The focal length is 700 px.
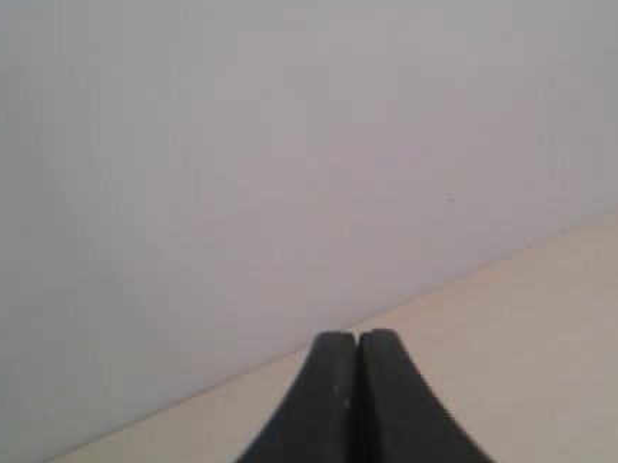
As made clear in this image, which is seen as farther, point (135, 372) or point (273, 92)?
point (135, 372)

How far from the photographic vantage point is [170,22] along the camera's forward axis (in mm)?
556

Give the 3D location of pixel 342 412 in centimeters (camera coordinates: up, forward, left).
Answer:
(-2.3, 9.2, -0.4)

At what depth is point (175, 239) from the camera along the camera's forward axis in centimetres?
64.4

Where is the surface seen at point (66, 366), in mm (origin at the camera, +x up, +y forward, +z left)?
(-127, 695, 228)

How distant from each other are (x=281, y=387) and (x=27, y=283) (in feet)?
0.81

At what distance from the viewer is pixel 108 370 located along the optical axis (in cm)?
70.1

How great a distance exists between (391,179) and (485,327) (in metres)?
0.15

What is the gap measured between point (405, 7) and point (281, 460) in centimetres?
53.4

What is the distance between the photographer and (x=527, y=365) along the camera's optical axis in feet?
1.72

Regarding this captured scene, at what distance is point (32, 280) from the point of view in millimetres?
651

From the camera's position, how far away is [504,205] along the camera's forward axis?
0.66 meters

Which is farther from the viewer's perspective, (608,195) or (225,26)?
(608,195)

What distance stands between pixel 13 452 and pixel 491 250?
509 mm

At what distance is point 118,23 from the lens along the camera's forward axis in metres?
0.55

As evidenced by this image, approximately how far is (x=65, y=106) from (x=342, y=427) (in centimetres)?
54.6

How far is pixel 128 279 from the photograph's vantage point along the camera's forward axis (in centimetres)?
65.9

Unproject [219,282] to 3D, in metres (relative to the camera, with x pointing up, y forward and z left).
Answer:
(-0.047, 0.668, 0.083)

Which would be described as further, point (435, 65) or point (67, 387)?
point (67, 387)

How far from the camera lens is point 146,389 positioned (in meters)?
0.71

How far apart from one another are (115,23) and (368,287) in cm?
32.8
